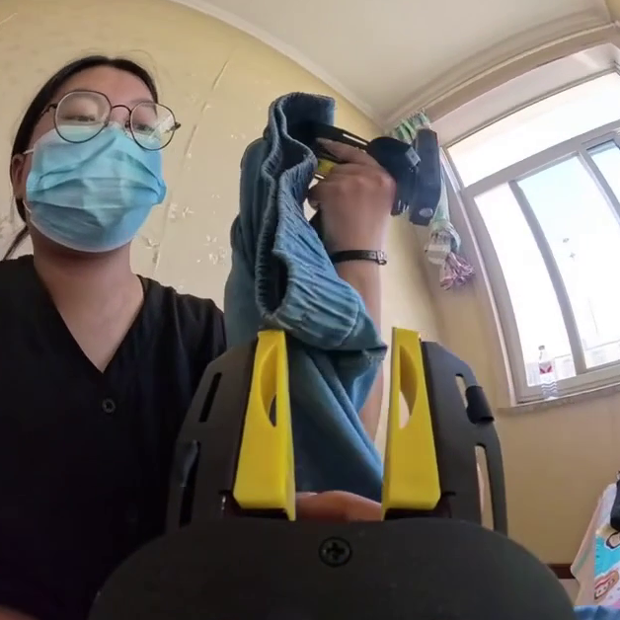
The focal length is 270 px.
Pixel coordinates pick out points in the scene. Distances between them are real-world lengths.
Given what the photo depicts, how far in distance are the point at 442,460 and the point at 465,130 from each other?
245.2 cm

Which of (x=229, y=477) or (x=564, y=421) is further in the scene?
(x=564, y=421)

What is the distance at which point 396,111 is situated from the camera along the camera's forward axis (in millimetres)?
1808

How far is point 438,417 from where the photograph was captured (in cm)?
7.0

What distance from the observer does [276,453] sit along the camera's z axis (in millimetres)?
66

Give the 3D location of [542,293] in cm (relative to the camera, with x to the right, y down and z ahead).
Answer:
(122.8, -11.8, 113.5)

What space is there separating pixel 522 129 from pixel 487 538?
2.330 m

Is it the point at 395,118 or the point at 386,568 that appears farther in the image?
the point at 395,118

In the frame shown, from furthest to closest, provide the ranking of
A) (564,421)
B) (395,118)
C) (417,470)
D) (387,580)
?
(395,118)
(564,421)
(417,470)
(387,580)

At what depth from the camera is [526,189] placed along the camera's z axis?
128.5 cm

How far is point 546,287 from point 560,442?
799 mm

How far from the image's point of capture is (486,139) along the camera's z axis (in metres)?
1.545

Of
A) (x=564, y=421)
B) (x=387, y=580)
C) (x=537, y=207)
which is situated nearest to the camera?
(x=387, y=580)

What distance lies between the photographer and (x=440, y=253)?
1.340 metres

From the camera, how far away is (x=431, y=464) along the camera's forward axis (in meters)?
0.059

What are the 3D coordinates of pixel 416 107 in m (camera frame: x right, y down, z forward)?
(0.760, -1.556, 1.676)

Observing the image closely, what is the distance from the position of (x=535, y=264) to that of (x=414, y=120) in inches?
52.09

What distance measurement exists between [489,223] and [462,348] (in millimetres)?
831

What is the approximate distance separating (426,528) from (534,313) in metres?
1.597

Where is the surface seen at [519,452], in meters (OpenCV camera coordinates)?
(0.964, 0.639, 0.914)

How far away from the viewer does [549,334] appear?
1058mm

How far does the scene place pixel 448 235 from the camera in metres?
1.297

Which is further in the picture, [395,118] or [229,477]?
[395,118]
